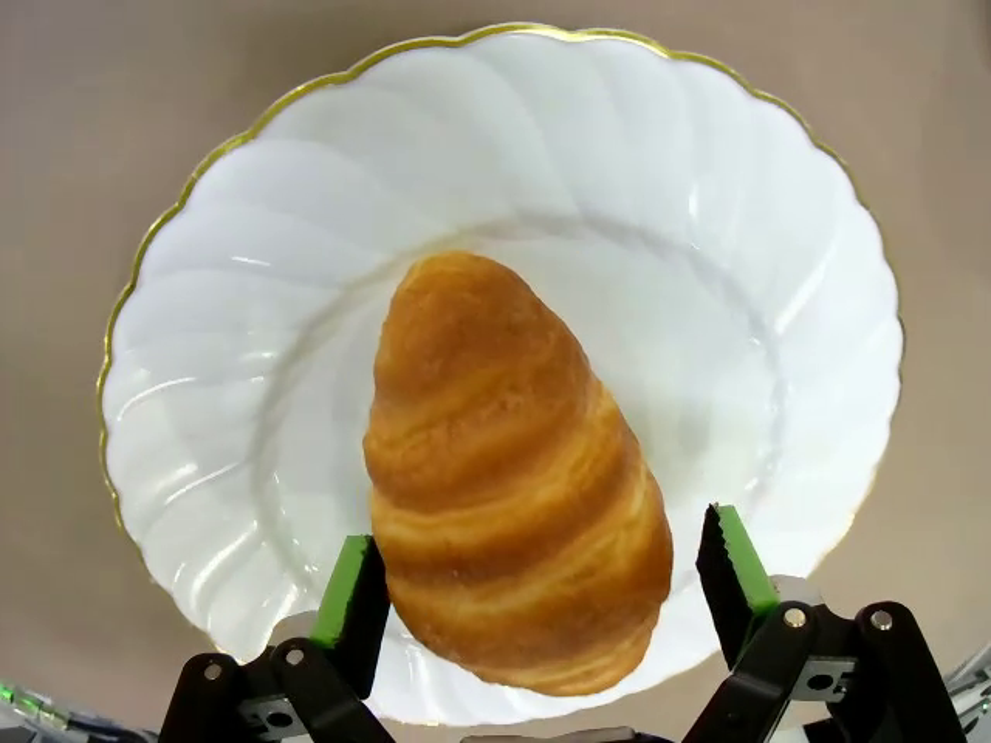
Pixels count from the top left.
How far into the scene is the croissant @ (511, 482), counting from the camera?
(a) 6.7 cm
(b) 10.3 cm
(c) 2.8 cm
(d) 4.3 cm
(b) 10.3 cm
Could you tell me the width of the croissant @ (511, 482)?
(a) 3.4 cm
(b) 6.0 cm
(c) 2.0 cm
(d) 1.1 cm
(b) 6.0 cm
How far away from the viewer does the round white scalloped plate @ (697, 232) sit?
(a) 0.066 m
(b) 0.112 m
(b) 0.112 m
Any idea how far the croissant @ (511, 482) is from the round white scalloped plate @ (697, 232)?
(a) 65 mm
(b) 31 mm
(a) 65 mm
